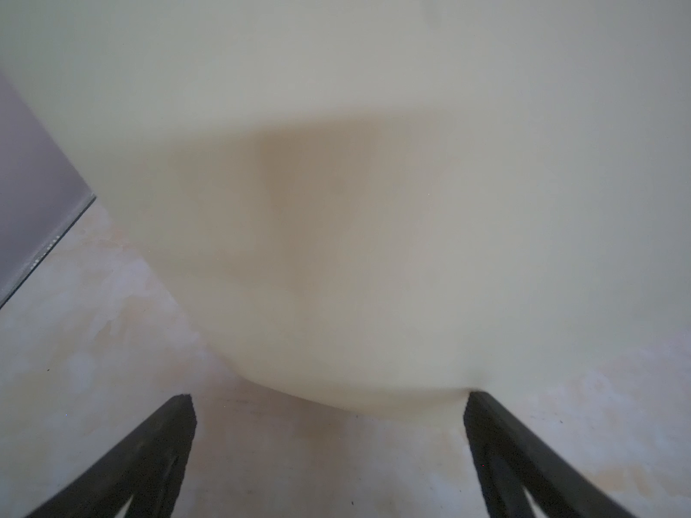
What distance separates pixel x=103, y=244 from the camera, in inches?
8.8 inches.
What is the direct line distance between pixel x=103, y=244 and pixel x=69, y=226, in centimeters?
5.1 centimeters.
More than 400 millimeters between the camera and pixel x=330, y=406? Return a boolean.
False
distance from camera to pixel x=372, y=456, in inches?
6.1 inches.
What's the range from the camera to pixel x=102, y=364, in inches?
6.6 inches.
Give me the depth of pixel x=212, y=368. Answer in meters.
0.173 meters.
